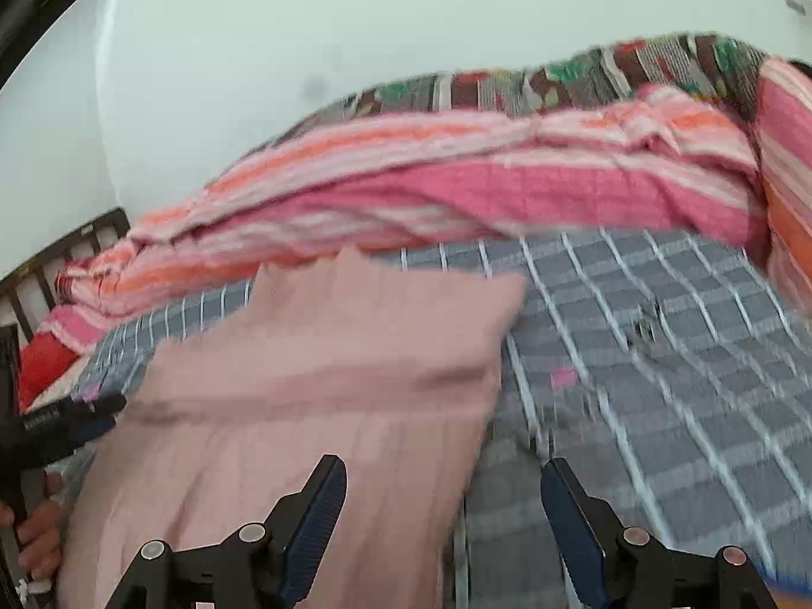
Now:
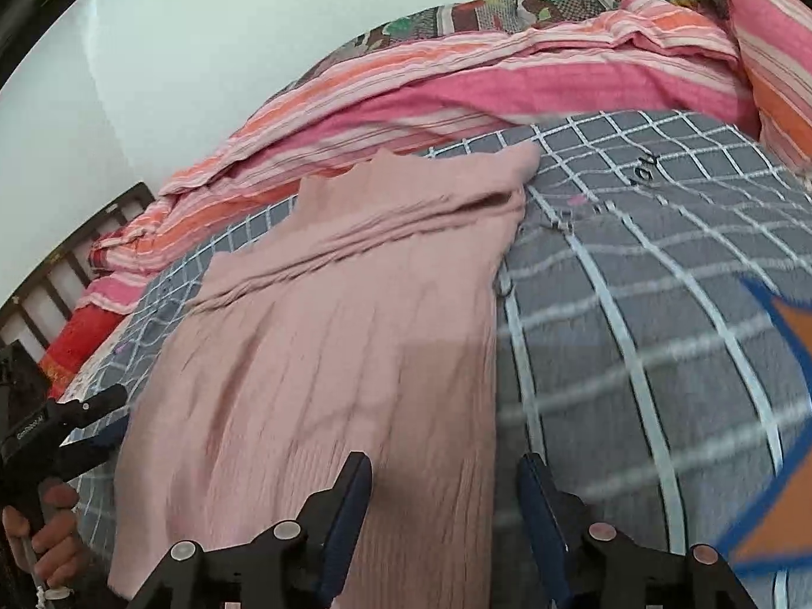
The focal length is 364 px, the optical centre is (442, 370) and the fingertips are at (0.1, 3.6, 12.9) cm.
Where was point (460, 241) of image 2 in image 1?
[418, 444]
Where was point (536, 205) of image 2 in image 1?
[513, 382]
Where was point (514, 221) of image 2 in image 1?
[484, 420]
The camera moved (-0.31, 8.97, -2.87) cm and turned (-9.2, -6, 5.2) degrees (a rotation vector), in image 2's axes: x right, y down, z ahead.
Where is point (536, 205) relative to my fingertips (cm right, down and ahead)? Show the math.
Match in image 1: (513, 382)
Lens distortion: too large to triangulate
Estimated depth ~ 24.3 cm
Right of the camera ~ 6.9 cm
Down from the camera ~ -12.2 cm
Offset = (right, down, depth) - fingertips = (6.9, -12.2, 24.3) - (0.1, 3.6, 12.9) = (6.8, -15.8, 11.4) cm
If I closed now, would that point be between the fingertips? no
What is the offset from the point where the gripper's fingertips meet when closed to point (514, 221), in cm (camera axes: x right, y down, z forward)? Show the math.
Match in image 1: (484, 420)
Lens distortion: too large to triangulate
Estimated depth ~ 21.7 cm
Right of the camera ~ 4.6 cm
Down from the camera ~ -9.6 cm
Offset = (right, down, depth) - fingertips = (4.6, -9.6, 21.7) - (0.1, 3.6, 12.9) = (4.5, -13.2, 8.8) cm
If I closed now, would that point be between the fingertips? no
